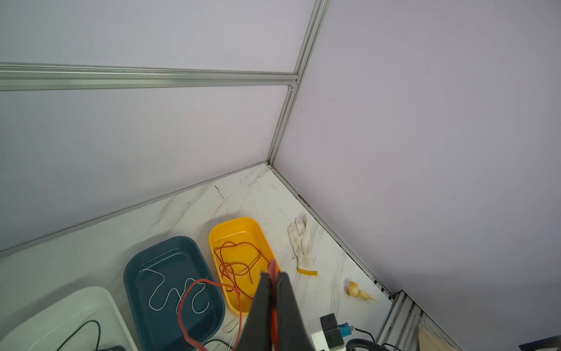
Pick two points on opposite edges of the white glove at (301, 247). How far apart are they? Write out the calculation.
Actual span ≈ 19.7 cm
Endpoints: (297, 217), (306, 274)
Apparent span = √((306 − 297)² + (274 − 217)²) = 58 px
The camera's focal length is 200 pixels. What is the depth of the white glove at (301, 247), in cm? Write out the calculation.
Depth = focal length × actual span ÷ apparent span = 200 × 19.7 ÷ 58 = 67.9 cm
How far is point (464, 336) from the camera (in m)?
0.596
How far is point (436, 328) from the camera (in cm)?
63.7
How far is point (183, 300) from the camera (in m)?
0.484
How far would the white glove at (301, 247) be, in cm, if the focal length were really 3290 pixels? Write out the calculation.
Depth = focal length × actual span ÷ apparent span = 3290 × 19.7 ÷ 58 = 1117.5 cm
